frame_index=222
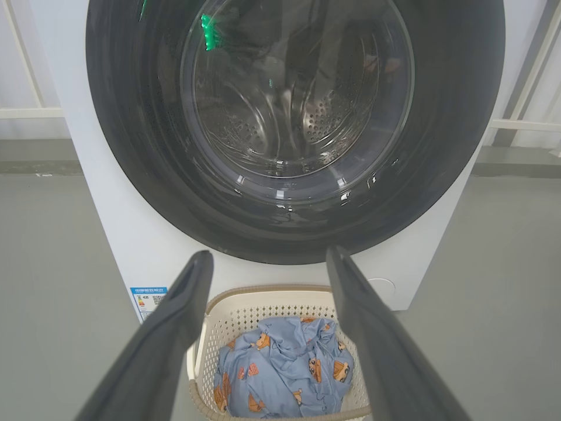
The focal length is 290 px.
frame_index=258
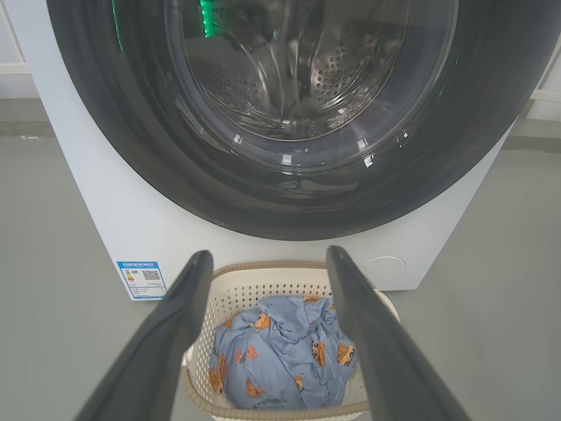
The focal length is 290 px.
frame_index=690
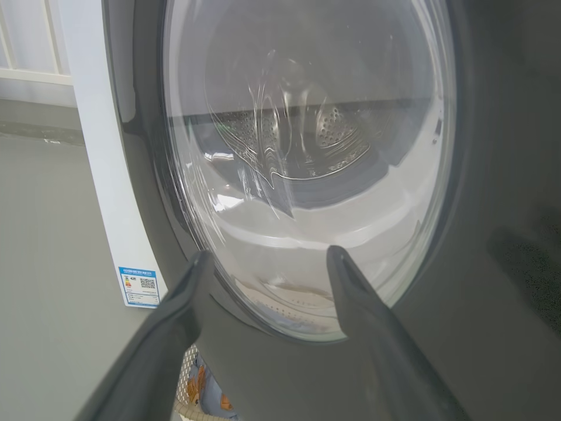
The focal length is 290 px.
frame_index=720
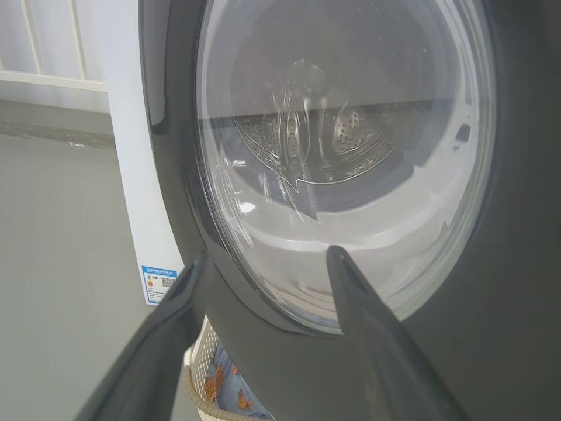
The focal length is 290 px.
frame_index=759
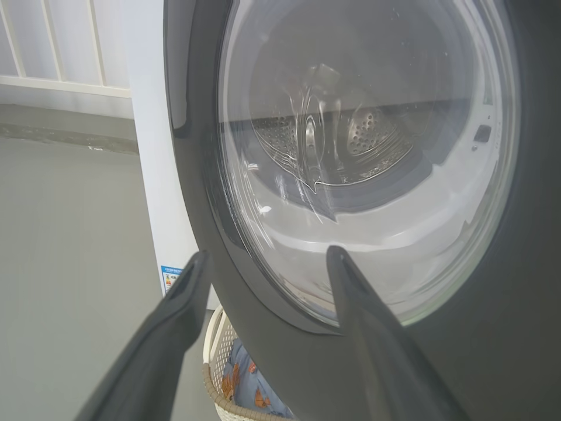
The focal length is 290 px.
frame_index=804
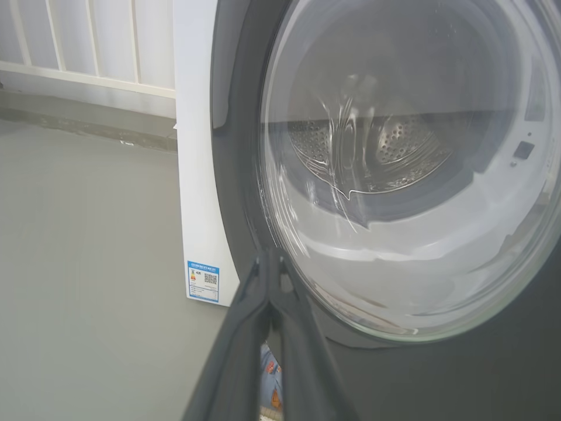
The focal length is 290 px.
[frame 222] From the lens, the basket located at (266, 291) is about 52.4 cm away.
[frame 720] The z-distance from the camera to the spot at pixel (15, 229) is 70.7 cm.
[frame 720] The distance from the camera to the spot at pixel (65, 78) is 100.3 cm.
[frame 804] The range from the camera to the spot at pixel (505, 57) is 32.7 cm.
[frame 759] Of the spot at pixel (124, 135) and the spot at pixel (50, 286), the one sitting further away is the spot at pixel (124, 135).
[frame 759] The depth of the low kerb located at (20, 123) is 107.7 cm.
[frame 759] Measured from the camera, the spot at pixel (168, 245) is 50.6 cm away.
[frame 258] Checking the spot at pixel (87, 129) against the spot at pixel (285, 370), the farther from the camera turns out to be the spot at pixel (285, 370).
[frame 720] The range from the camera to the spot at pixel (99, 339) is 52.5 cm.
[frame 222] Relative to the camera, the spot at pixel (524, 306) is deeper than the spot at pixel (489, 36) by 37.8 cm.
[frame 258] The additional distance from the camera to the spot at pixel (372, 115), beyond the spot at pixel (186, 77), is 6.4 cm.
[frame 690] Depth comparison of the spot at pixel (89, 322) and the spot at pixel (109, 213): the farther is the spot at pixel (89, 322).
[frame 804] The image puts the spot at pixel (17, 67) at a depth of 106.3 cm.
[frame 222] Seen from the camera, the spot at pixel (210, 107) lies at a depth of 37.9 cm.
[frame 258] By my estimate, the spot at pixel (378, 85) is 35.7 cm from the camera.
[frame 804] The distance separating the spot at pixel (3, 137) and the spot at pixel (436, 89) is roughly 150.1 cm.
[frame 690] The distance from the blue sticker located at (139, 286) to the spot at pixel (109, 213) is 16.0 cm.
